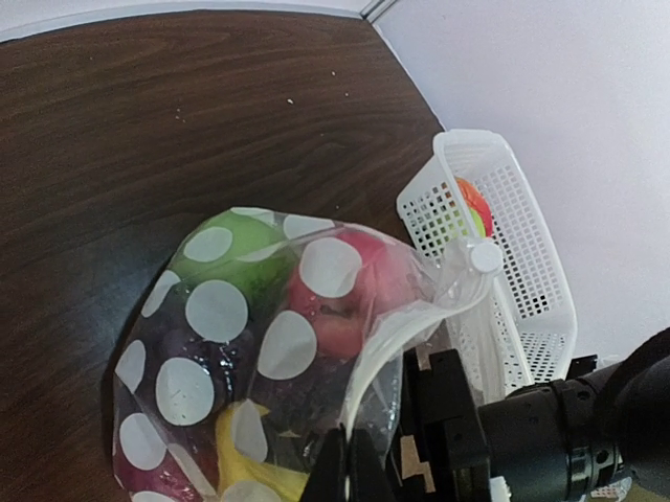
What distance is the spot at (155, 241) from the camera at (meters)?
I'd estimate 0.238 m.
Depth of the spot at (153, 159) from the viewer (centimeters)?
Around 25.1 cm.
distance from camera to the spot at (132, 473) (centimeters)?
Roughly 13.7 cm.
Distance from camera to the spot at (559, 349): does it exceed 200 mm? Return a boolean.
True
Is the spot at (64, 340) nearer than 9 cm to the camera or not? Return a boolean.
False
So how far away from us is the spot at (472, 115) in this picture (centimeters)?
It's about 59.0 cm away.
